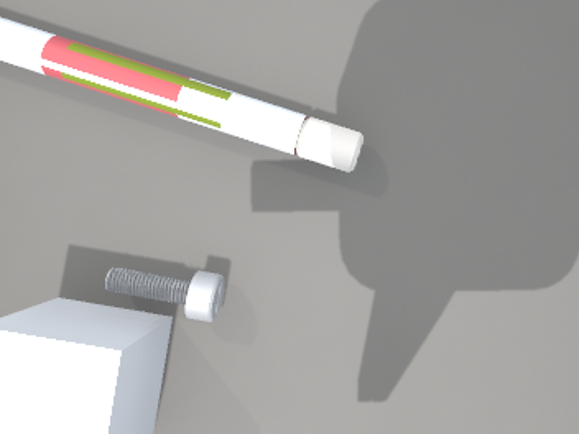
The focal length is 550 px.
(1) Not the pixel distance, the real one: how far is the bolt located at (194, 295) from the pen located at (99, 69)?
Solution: 5.7 cm
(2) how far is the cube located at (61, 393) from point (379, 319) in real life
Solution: 7.0 cm
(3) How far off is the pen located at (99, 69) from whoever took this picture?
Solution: 13.2 cm
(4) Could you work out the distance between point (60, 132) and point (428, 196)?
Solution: 9.4 cm
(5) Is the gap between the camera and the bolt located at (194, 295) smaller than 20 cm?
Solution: yes
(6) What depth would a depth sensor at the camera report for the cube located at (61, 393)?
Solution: 11.6 cm
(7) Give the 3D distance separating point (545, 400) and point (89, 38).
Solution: 14.5 cm
